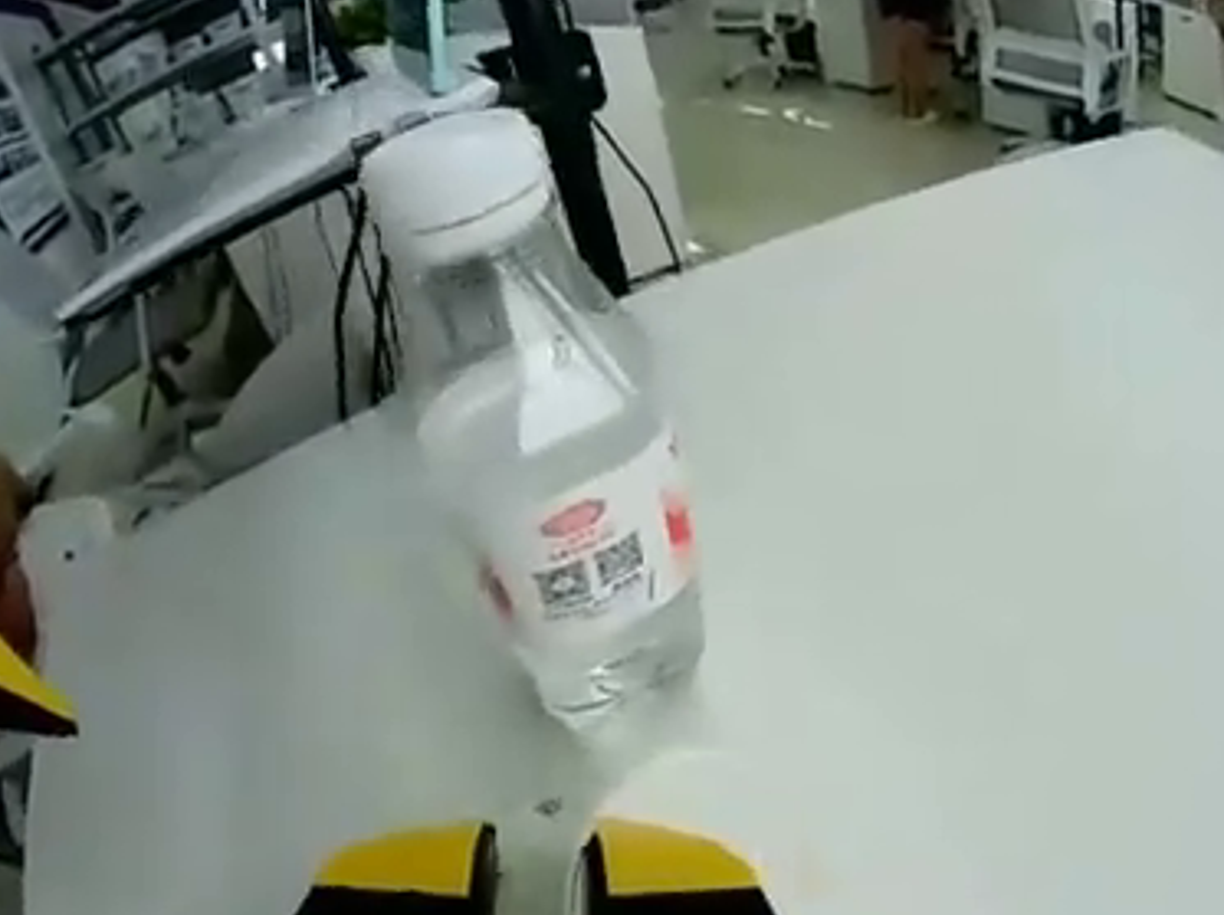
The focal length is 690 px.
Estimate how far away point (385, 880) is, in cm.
8.0
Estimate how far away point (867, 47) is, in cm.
276.1
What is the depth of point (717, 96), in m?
3.427
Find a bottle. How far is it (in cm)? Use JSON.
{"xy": [546, 441], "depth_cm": 12.9}
